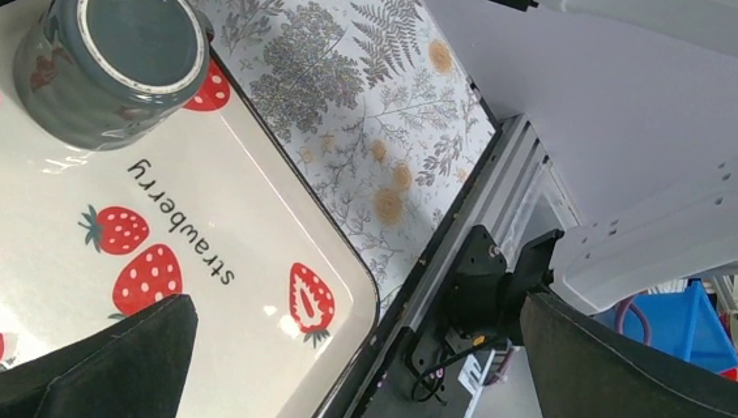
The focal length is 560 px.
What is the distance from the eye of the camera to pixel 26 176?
13.17 inches

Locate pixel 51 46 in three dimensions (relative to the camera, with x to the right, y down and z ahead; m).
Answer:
(-0.167, -0.086, 0.297)

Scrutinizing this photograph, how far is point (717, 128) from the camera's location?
67.6 cm

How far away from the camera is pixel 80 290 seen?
343 millimetres

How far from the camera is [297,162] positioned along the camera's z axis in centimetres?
48.6

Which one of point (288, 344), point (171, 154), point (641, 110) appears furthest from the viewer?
point (641, 110)

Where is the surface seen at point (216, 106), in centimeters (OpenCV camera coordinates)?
(-11.8, -7.9, 43.5)

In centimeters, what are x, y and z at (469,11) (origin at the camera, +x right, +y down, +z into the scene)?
(12.5, -24.6, 70.7)

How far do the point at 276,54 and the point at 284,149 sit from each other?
9.3 cm

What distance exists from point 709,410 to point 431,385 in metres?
0.489

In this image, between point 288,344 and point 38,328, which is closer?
point 38,328

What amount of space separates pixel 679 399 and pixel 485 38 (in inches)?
27.97

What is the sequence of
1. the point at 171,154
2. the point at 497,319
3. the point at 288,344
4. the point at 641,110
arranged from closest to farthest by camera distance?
1. the point at 171,154
2. the point at 288,344
3. the point at 497,319
4. the point at 641,110

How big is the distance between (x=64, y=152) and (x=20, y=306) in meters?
0.098

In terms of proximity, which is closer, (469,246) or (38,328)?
(38,328)

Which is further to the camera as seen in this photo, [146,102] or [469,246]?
[469,246]

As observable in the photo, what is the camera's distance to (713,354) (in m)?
0.860

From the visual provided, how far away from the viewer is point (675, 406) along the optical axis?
0.076 metres

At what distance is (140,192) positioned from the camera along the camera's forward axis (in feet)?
1.253

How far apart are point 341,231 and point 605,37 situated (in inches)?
16.42

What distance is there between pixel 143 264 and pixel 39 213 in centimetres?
6.9

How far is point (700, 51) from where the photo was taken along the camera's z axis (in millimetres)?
627

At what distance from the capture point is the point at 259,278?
0.435 m
